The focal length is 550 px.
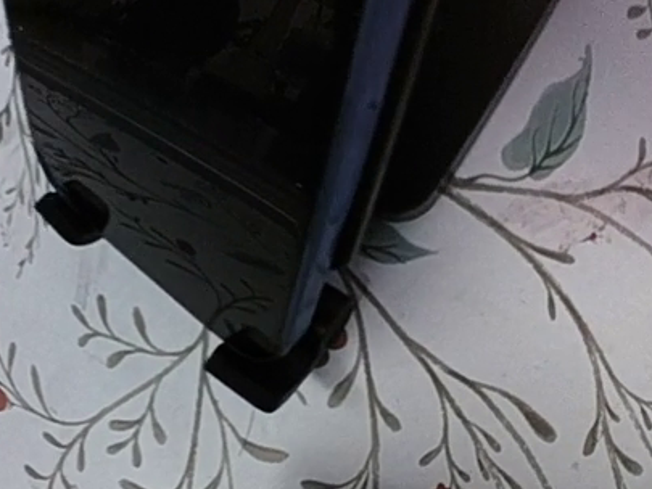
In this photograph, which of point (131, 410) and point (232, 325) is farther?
point (131, 410)

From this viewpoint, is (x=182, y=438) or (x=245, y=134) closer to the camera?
(x=245, y=134)

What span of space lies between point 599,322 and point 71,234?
4.26 inches

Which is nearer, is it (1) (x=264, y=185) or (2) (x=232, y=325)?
(1) (x=264, y=185)

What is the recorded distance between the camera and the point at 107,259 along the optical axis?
0.402 feet

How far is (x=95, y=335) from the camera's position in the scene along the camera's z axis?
121mm

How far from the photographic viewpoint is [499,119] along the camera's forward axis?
10.5 cm

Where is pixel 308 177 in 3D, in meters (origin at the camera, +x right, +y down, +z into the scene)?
(-0.002, -0.008, 0.062)

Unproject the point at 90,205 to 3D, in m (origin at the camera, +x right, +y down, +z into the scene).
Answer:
(-0.047, -0.008, 0.103)

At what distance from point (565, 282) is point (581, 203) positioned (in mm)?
15

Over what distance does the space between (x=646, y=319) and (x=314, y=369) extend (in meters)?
0.066

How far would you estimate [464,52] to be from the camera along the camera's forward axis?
0.337 feet

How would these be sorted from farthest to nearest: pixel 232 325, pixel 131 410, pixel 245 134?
1. pixel 131 410
2. pixel 232 325
3. pixel 245 134

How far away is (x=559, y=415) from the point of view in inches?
3.72

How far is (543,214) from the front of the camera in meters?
0.100

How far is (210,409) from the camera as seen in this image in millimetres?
111

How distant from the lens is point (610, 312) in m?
0.095

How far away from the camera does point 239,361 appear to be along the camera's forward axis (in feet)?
0.314

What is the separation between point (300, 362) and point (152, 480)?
0.049 meters

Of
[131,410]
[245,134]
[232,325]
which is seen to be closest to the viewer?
[245,134]

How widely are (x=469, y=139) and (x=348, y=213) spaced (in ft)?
0.146

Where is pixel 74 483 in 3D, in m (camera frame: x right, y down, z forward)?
(-0.061, 0.060, 0.117)

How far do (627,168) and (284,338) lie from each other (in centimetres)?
7.4
